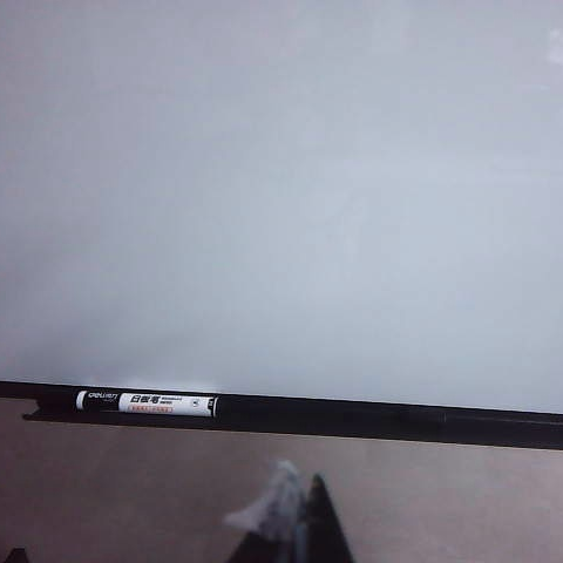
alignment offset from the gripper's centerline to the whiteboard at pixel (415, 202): Right by 51 millimetres and down by 55 millimetres.
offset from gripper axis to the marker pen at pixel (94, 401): Left by 220 millimetres and down by 238 millimetres.
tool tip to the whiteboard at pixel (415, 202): 306 millimetres.
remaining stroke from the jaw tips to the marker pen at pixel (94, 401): 292 millimetres.
